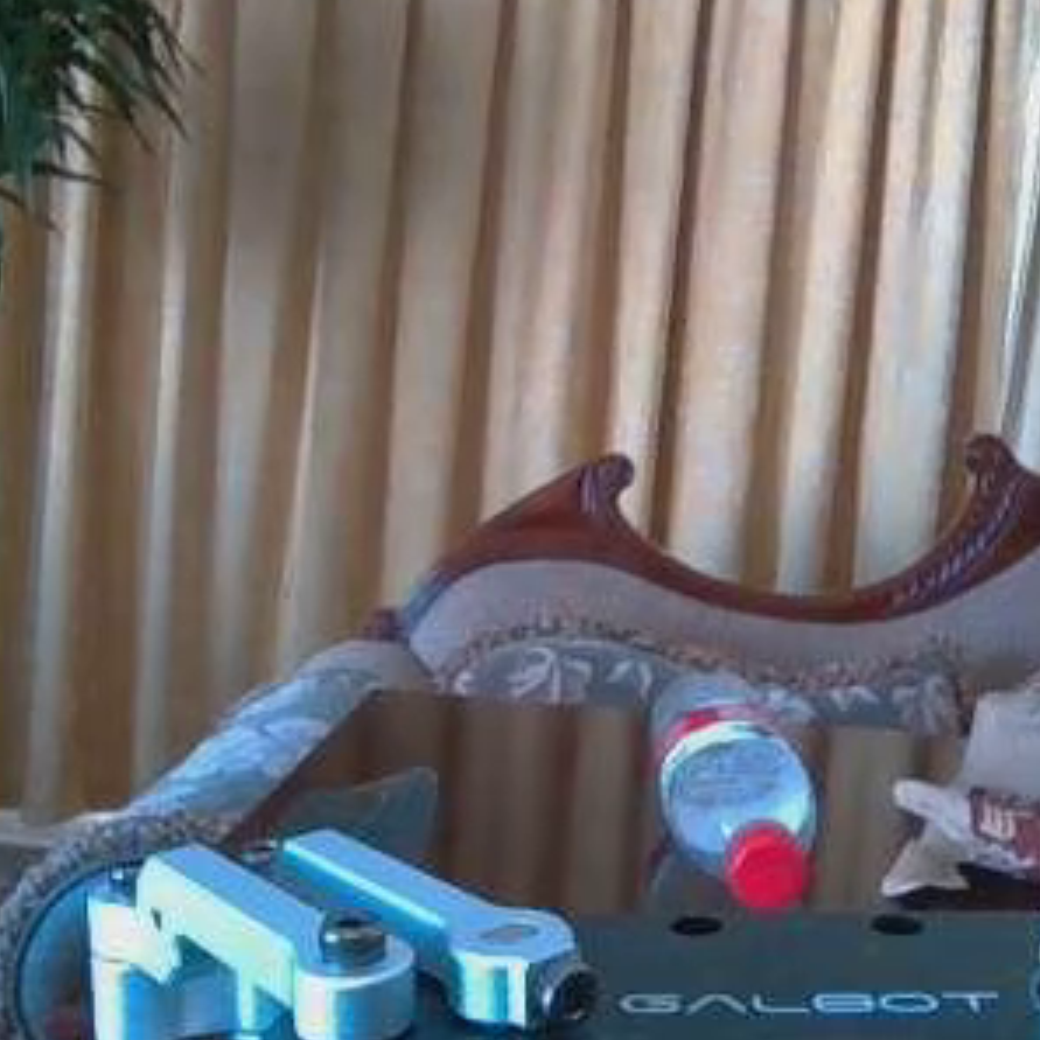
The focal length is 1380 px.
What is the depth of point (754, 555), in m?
2.603
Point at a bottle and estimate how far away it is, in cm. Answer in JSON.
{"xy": [733, 775], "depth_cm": 64.4}
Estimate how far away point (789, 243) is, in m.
2.566
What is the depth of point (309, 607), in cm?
261.5
